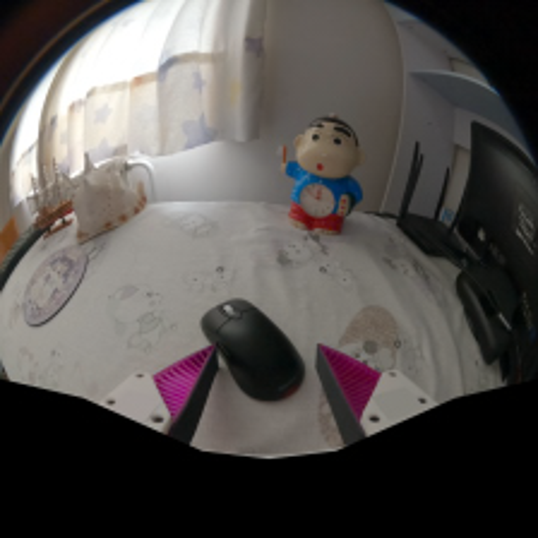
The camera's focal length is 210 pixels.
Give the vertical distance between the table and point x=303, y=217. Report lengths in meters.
about 0.022 meters
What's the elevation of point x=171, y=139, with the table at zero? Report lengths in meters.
about 0.150 meters
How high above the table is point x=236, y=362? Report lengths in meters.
about 0.036 meters
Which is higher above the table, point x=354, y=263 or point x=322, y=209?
point x=322, y=209
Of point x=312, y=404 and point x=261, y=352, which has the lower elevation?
point x=312, y=404
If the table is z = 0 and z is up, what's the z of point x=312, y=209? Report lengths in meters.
about 0.045 meters
